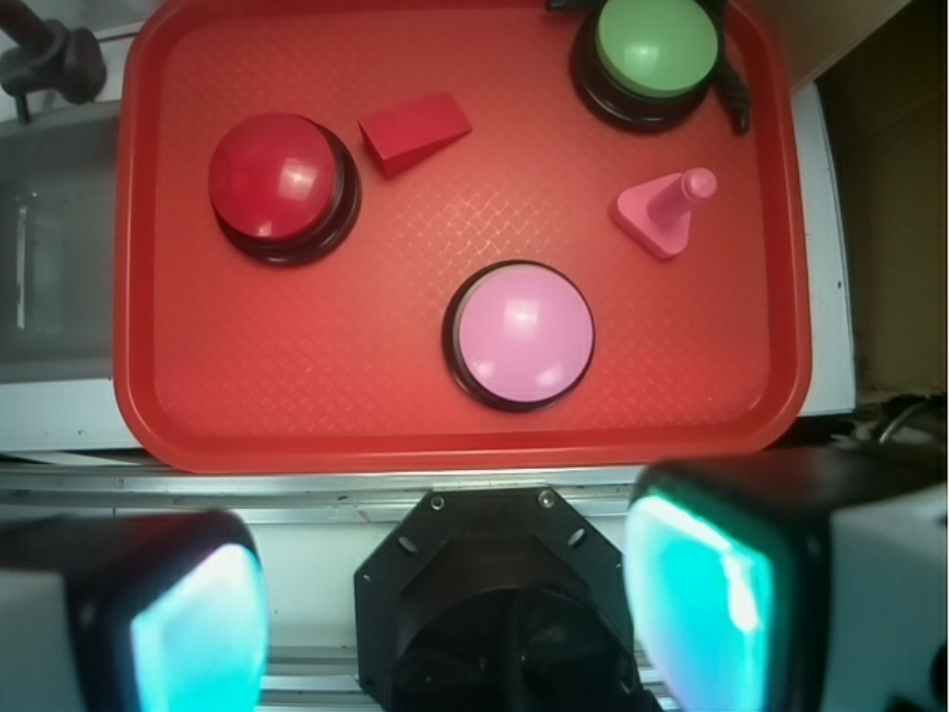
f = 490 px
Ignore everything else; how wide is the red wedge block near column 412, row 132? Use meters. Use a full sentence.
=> To grasp the red wedge block near column 412, row 132, the gripper must open about 0.033 m.
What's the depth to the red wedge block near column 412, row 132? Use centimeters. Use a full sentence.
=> The depth of the red wedge block near column 412, row 132 is 27.7 cm.
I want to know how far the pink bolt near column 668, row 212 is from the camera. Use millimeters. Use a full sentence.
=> The z-distance from the camera to the pink bolt near column 668, row 212 is 258 mm.
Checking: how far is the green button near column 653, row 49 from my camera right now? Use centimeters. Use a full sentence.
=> The distance from the camera to the green button near column 653, row 49 is 26.1 cm.
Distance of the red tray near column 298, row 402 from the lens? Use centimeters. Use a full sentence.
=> Seen from the camera, the red tray near column 298, row 402 lies at a depth of 28.1 cm.
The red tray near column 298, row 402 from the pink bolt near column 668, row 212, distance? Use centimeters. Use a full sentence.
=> The distance from the red tray near column 298, row 402 to the pink bolt near column 668, row 212 is 23.0 cm.
